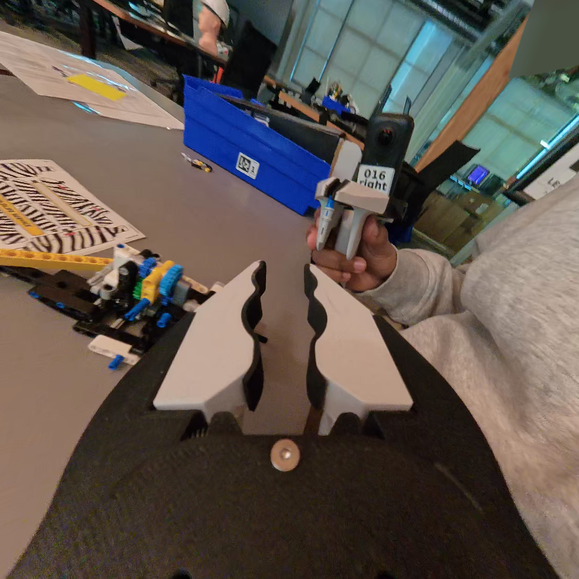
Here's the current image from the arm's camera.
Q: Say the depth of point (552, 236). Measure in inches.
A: 6.8 inches
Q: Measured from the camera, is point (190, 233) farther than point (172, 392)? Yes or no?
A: yes
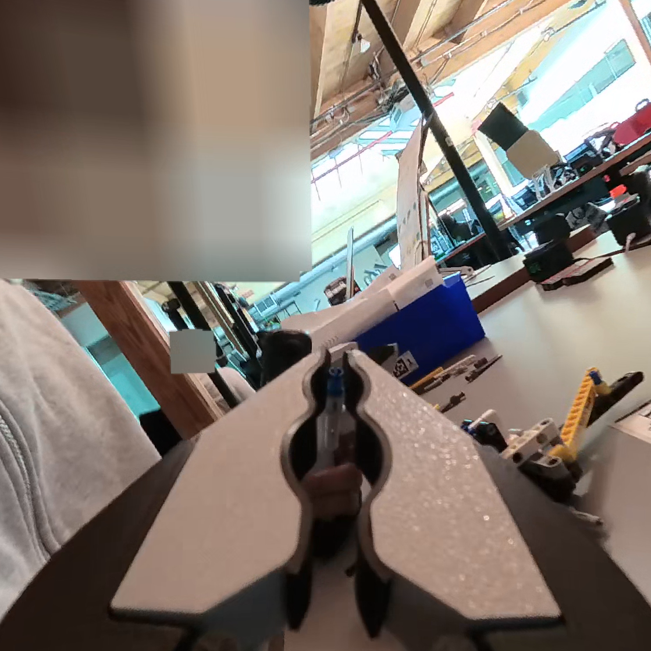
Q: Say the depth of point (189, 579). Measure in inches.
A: 2.5 inches
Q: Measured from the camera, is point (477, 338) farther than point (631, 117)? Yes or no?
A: no
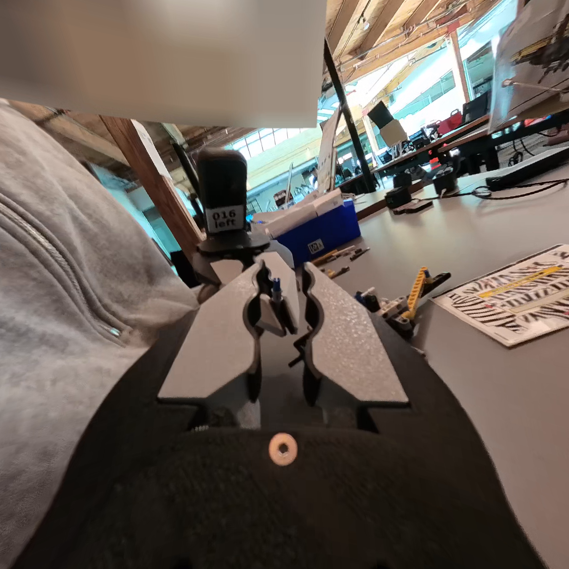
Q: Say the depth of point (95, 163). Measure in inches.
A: 182.7 inches
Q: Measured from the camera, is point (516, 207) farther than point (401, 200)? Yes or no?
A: no
